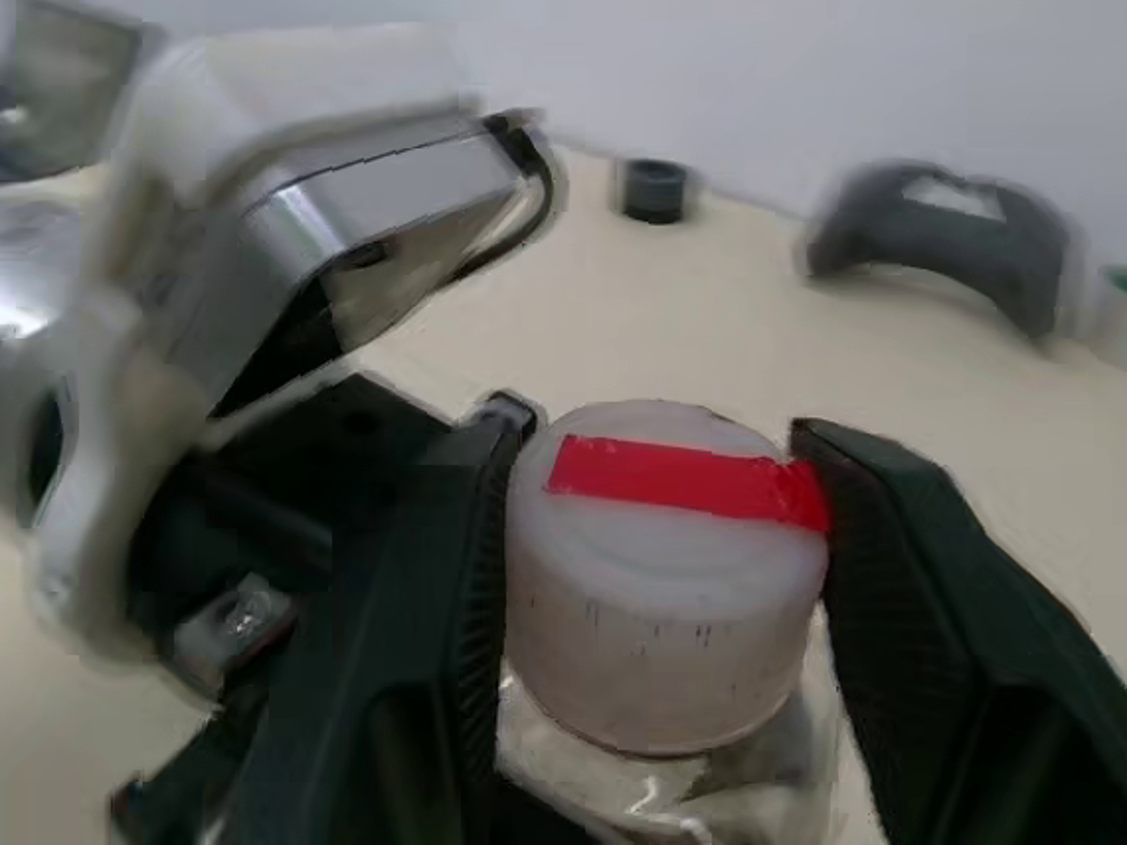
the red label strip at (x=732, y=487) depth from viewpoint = 3.5 in
